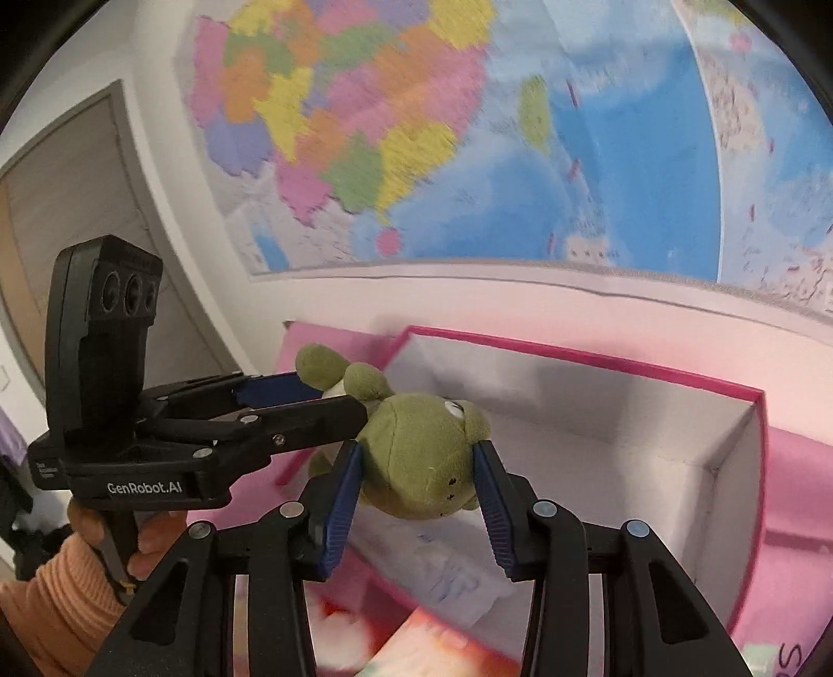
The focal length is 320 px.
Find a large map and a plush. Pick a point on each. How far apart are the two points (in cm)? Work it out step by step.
Large map: at (640, 135), depth ~ 10.5 cm
Plush: at (417, 438), depth ~ 10.9 cm
Difference in the image plane ~ 18.8 cm
Depth difference = 10.9 - 10.5 = 0.4 cm
Straight-line distance = sqrt(difference in the image plane**2 + depth difference**2) = sqrt(18.8**2 + 0.4**2) = 18.8 cm
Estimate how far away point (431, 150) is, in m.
0.195
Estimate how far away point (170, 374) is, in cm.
105.4
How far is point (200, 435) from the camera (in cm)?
8.5
